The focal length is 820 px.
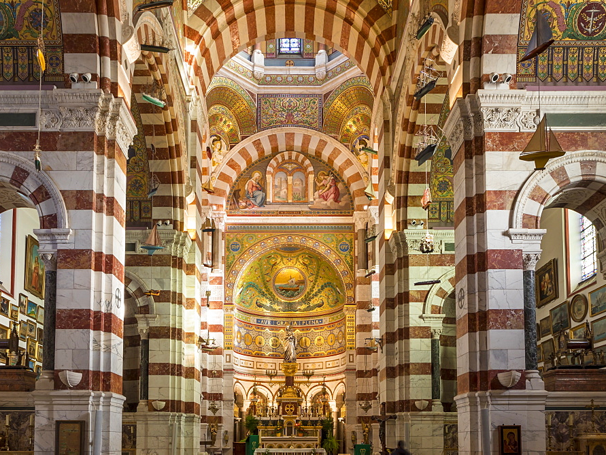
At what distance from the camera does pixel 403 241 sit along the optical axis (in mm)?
18606

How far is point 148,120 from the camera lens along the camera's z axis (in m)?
18.2

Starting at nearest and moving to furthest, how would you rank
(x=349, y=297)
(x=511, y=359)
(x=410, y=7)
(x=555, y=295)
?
(x=511, y=359), (x=410, y=7), (x=555, y=295), (x=349, y=297)

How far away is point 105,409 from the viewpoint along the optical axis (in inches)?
462

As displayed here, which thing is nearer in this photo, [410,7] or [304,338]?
[410,7]

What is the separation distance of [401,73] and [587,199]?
6.50 metres

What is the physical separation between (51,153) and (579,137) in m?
7.95

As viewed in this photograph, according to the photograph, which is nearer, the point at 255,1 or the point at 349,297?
the point at 255,1

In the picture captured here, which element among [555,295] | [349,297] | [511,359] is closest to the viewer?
[511,359]

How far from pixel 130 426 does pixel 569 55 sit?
39.5 feet

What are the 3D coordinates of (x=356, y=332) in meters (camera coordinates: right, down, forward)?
(1.91, 3.76, 29.65)

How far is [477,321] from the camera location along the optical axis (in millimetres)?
11891

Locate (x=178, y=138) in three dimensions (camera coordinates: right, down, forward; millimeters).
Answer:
(-2854, -2036, 18796)

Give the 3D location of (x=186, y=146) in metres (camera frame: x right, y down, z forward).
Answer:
(-2.82, -1.95, 19.87)

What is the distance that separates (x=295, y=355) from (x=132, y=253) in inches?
612

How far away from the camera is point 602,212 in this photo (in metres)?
13.3

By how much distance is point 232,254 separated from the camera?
31629 mm

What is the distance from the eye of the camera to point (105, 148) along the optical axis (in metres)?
12.3

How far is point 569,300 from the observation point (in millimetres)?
19066

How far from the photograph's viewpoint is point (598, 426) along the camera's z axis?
12.5m

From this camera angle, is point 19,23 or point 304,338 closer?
point 19,23

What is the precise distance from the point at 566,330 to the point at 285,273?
53.3 ft

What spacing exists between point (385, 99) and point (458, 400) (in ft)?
31.0
